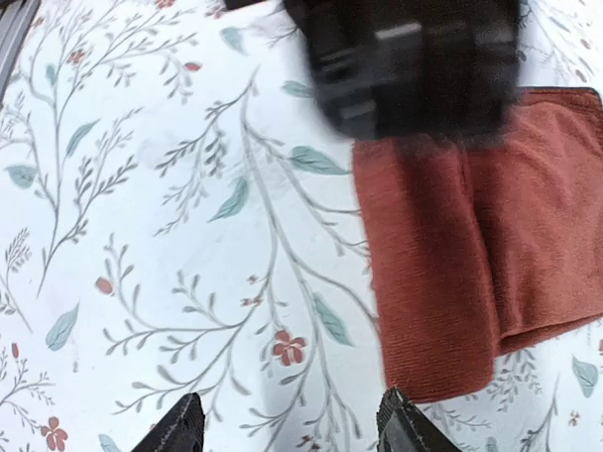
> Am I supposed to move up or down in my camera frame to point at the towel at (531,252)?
up
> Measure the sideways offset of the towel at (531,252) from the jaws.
5 in to the right
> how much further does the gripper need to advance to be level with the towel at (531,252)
2 in
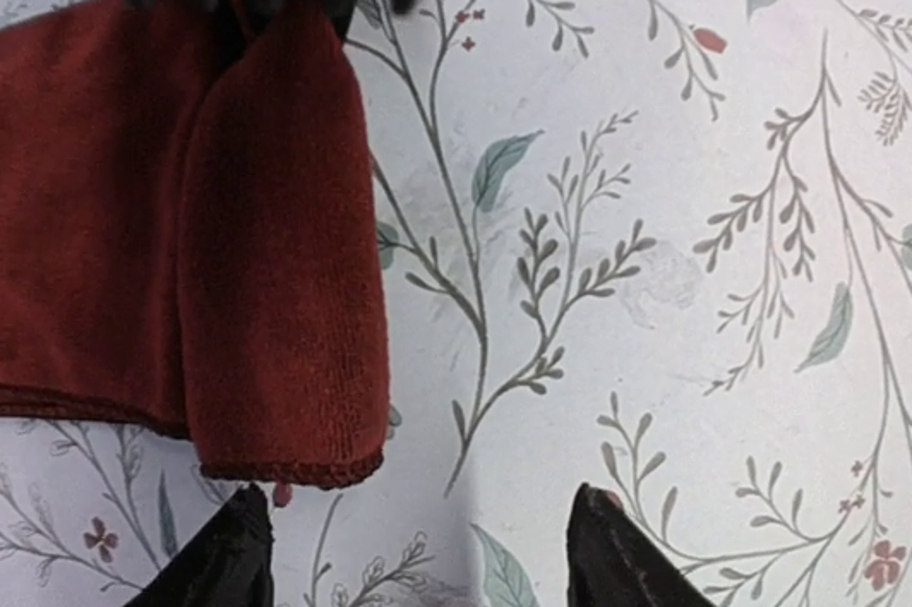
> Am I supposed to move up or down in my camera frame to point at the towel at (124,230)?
up
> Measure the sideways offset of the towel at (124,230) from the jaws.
3 in to the left
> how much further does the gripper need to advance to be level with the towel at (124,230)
3 in
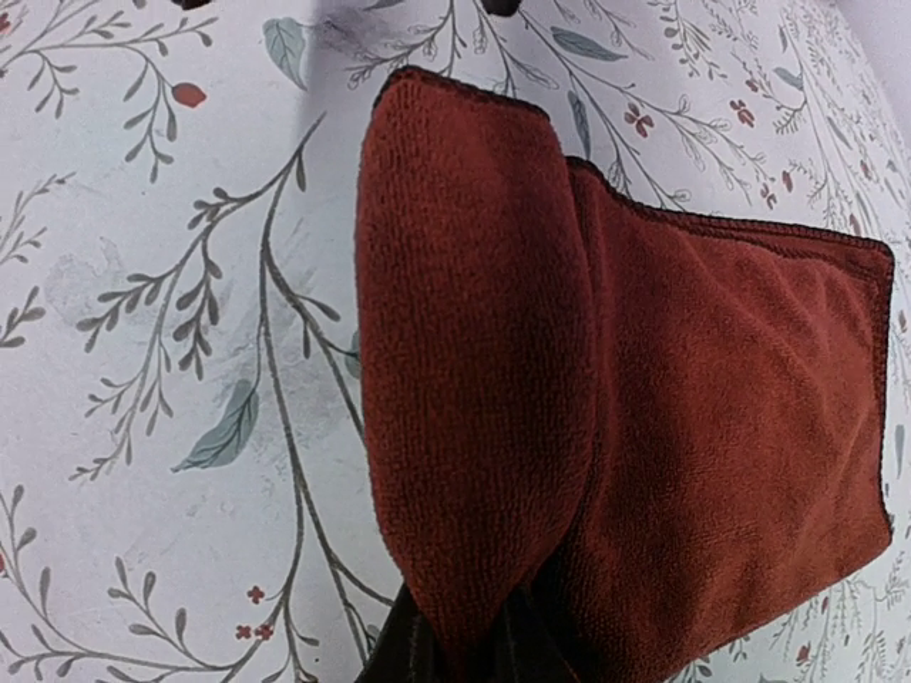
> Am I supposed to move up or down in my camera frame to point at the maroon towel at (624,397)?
up
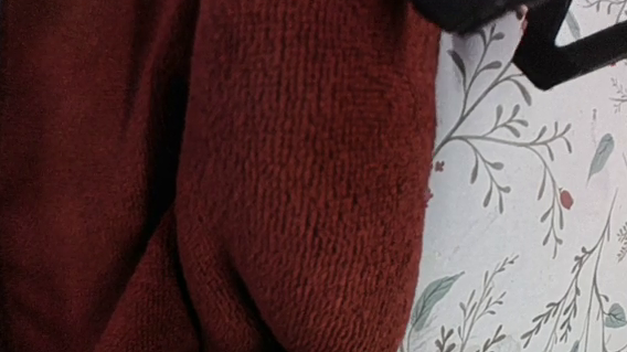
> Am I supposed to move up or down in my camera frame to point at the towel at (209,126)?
up
